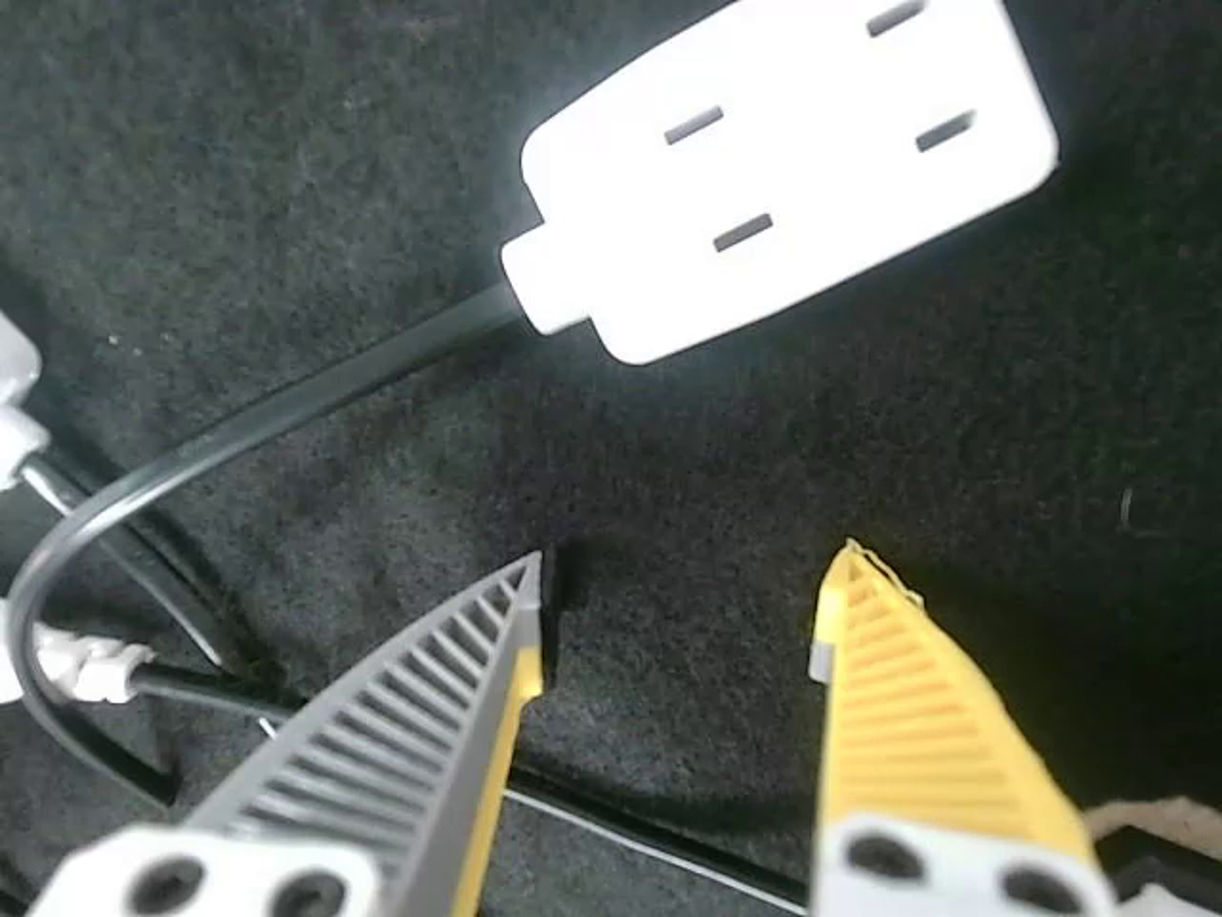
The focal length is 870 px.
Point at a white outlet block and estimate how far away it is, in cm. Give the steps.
Position in the image: (783, 172)
Endpoints: (508, 274), (1014, 35)
Apparent size = √((1014 − 508)² + (274 − 35)²) = 560 px
Real size ≈ 5.7 cm
Distance from the camera = focal length × real size / apparent size = 870 × 5.7 / 560 = 8.9 cm
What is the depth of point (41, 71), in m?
0.122
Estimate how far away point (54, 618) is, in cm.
14.7
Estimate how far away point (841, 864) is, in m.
0.072
